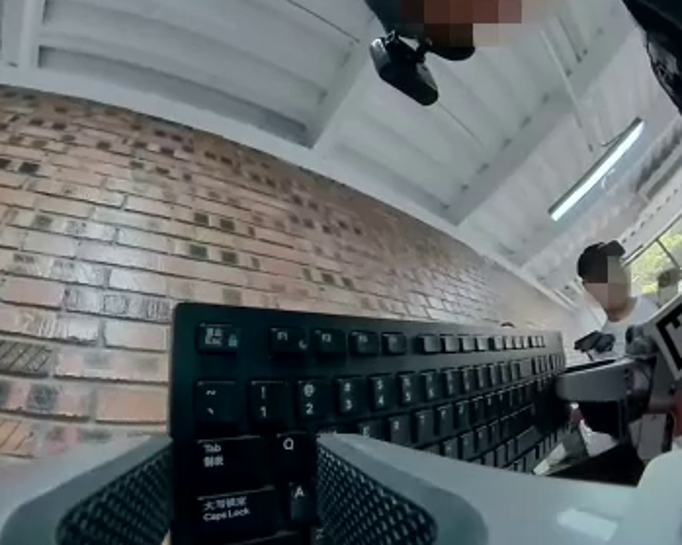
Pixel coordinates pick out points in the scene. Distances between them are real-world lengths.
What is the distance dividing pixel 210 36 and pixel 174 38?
16.8cm

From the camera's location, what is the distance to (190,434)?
7.7 centimetres

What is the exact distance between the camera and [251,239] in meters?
0.783

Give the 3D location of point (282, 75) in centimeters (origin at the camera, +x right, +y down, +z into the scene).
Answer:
(-25.4, -105.9, 142.1)

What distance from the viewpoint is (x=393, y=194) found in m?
1.969

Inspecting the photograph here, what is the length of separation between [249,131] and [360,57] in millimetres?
717

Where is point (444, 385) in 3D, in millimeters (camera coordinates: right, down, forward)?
(55, 56, 149)

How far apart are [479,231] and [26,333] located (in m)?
3.567

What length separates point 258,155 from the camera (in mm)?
1181

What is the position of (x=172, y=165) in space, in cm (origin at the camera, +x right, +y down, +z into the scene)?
(-49.8, -34.7, 78.8)

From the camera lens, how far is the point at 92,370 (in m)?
0.331

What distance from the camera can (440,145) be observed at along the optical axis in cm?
218.0

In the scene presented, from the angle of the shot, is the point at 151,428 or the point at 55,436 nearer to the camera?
the point at 55,436

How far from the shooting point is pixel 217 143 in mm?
1043

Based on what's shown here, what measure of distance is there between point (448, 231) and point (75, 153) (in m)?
2.281

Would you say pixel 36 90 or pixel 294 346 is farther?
pixel 36 90

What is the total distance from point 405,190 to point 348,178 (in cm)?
92.7

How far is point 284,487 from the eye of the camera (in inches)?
3.53

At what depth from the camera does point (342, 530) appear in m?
0.076

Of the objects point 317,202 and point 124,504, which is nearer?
point 124,504

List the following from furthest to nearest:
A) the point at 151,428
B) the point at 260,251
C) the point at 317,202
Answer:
the point at 317,202
the point at 260,251
the point at 151,428

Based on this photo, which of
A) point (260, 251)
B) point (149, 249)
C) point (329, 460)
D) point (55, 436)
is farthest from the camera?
point (260, 251)

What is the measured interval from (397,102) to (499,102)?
33.94 inches
